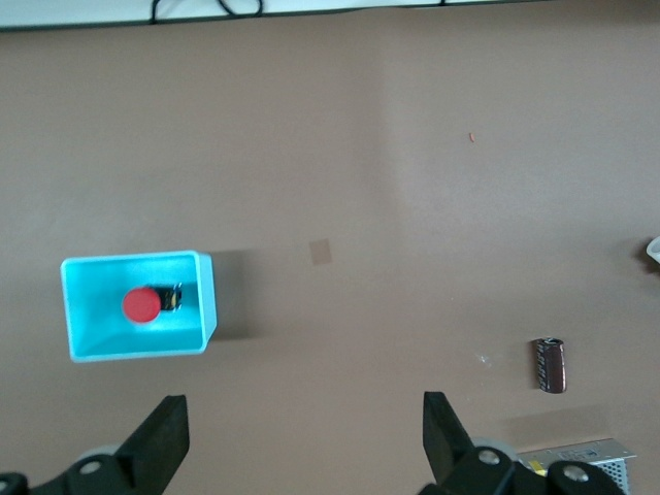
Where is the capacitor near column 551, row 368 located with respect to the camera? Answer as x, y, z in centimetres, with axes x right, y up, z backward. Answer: (26.4, -14.1, -48.0)
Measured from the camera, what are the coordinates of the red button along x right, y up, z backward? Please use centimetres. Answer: (-19.8, -5.4, -41.0)
